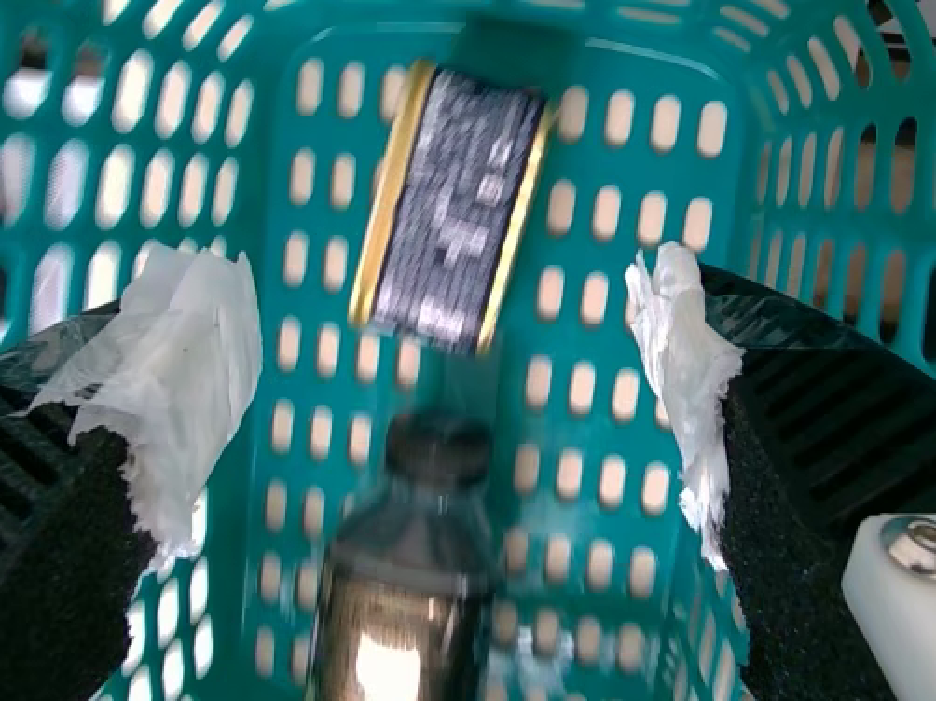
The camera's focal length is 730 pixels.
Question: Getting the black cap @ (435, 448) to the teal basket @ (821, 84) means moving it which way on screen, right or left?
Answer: right

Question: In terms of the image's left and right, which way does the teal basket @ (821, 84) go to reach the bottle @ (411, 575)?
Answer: left

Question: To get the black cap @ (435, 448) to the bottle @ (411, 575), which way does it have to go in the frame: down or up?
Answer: down

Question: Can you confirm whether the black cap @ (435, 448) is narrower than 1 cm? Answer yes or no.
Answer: No.

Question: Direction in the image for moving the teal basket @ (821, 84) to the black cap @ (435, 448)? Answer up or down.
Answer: down

